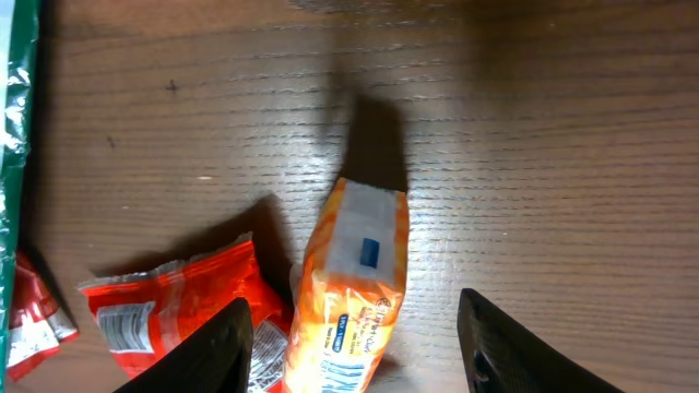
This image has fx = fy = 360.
(1) For this image, determine the depth of the spot at pixel (471, 117). Use a full sentence.
Solution: From the viewpoint of this photo, the spot at pixel (471, 117) is 0.110 m away.
(2) Depth estimate for the spot at pixel (83, 176), please. Use a full sentence.
Solution: Along the camera's viewing axis, the spot at pixel (83, 176) is 0.143 m out.
(3) the camera and the spot at pixel (228, 280) less than 0.2 m apart?
Solution: Yes
(4) Give me the range from the camera to the spot at pixel (322, 18). Use a full sentence.
Solution: Along the camera's viewing axis, the spot at pixel (322, 18) is 0.100 m out.
(5) Work out how far the spot at pixel (471, 117) is from the spot at pixel (83, 176). Use a full sentence.
Solution: Between the spot at pixel (471, 117) and the spot at pixel (83, 176), the distance is 0.150 m.
(6) depth of the spot at pixel (407, 365)
Use a full sentence.
Solution: The camera is separated from the spot at pixel (407, 365) by 0.181 m.
(7) The spot at pixel (560, 270) — depth? Use a full sentence.
Solution: Relative to the camera, the spot at pixel (560, 270) sits at a depth of 0.137 m.
(8) I want to know how far the spot at pixel (351, 131) is from the camera. Use a full sentence.
Solution: The distance from the camera to the spot at pixel (351, 131) is 0.118 m.
